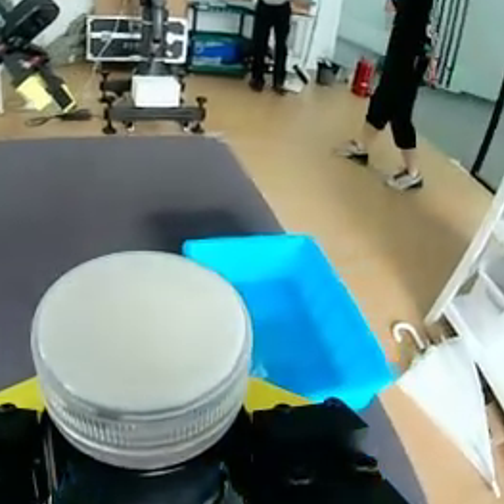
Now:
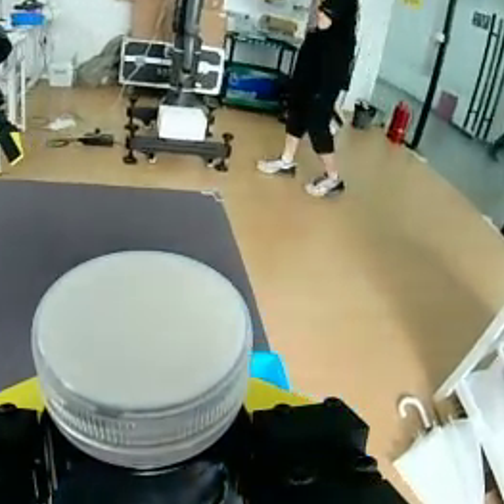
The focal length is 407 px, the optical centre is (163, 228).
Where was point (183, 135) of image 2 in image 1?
[158, 102]
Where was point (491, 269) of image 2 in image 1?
[463, 205]
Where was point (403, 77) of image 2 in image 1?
[363, 34]
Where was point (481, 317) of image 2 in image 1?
[458, 246]
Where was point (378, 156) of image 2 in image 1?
[344, 109]
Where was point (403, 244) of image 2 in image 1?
[377, 188]
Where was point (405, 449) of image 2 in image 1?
[405, 369]
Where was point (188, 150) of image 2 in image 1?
[165, 116]
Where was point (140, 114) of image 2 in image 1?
[113, 86]
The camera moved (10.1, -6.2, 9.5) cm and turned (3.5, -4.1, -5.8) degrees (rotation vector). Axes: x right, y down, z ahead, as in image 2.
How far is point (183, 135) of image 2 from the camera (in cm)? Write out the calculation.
In image 1: (158, 102)
Lens distortion: small
With the camera's turn undone = (158, 102) rotated by (-3.5, 4.1, 5.8) degrees = (198, 130)
Parallax in x = 198 - 183 = 15 px
Pixels from centre = 198 - 163 = 35 px
Depth = (focal length × move right - pixels from centre × move ahead) / parallax = (407 × 10.1 - 35 × 9.5) / 15 = (4110.7 - 332.5) / 15 = 3778.2 / 15 = 251.9 cm
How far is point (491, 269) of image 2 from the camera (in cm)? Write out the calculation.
In image 1: (463, 205)
Lens distortion: too large to triangulate
Estimated depth ≈ 201.3 cm
